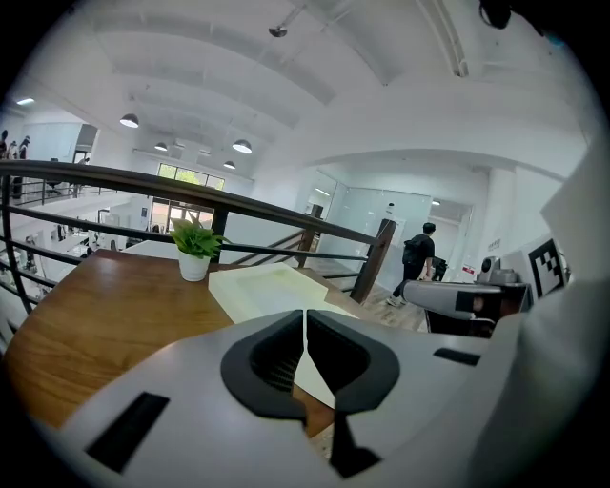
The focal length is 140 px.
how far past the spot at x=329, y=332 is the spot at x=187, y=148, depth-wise 3.63 m
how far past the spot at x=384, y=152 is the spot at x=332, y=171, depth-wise 2.06 m
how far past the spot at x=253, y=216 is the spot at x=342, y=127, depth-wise 1.65 m
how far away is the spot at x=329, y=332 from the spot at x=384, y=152 2.50 m
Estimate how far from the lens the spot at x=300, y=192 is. 3.54 m
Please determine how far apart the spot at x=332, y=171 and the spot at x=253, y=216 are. 3.88 m
